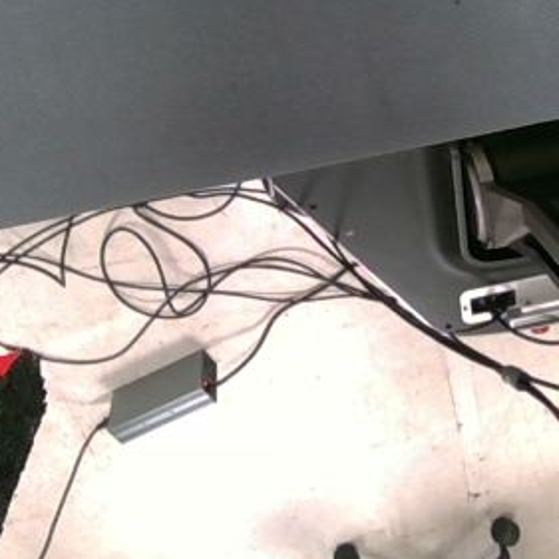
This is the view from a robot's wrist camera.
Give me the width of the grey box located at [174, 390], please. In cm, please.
9.5cm
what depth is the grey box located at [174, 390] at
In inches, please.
56.0in
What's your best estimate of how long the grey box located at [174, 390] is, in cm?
22.3cm
